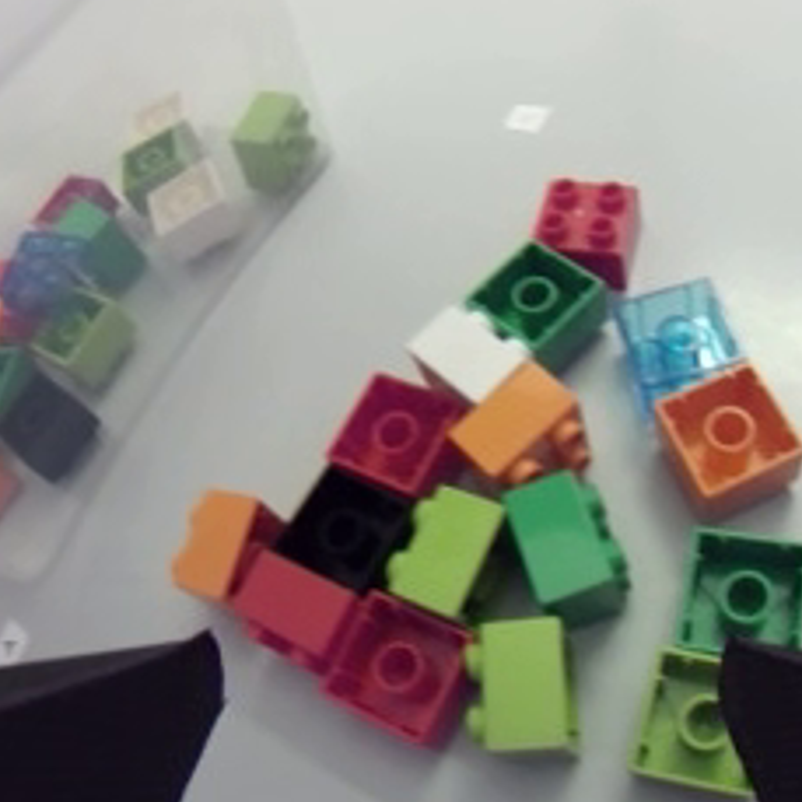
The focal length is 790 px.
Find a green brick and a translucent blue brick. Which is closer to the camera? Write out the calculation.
Green brick: pixel (520, 719), depth ≈ 17.6 cm
Translucent blue brick: pixel (677, 330), depth ≈ 22.3 cm
Depths: 17.6 < 22.3
Closer: green brick
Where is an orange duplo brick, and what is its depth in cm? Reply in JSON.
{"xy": [730, 439], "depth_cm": 21.3}
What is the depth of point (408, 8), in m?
0.375
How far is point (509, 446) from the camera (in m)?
0.208
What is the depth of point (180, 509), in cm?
26.5
